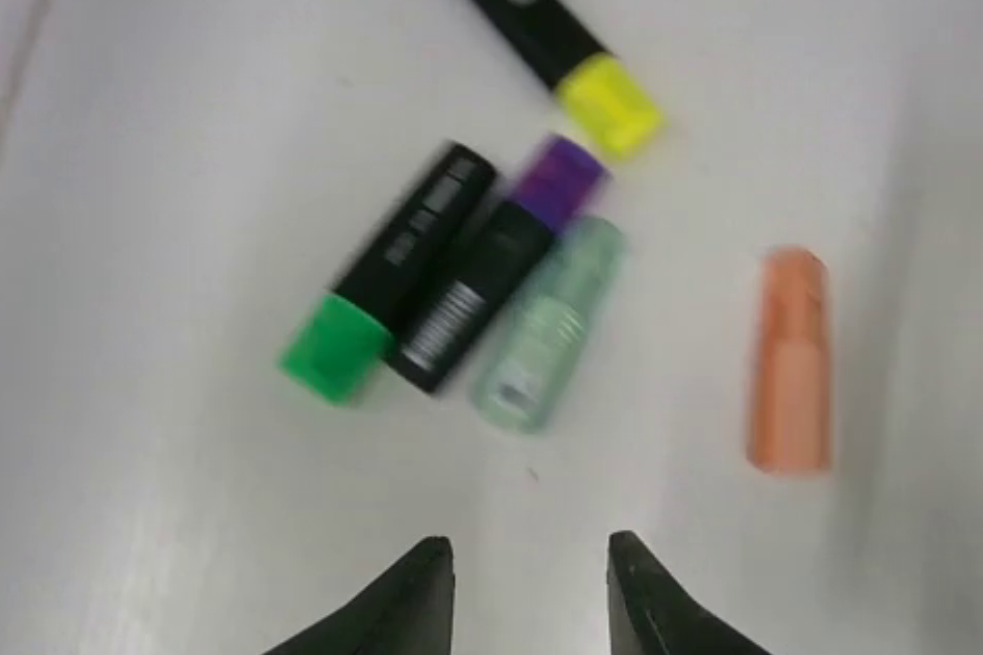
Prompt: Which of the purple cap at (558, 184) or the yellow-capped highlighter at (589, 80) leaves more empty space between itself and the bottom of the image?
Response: the yellow-capped highlighter

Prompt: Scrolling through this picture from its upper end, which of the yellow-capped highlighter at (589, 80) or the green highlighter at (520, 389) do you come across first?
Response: the yellow-capped highlighter

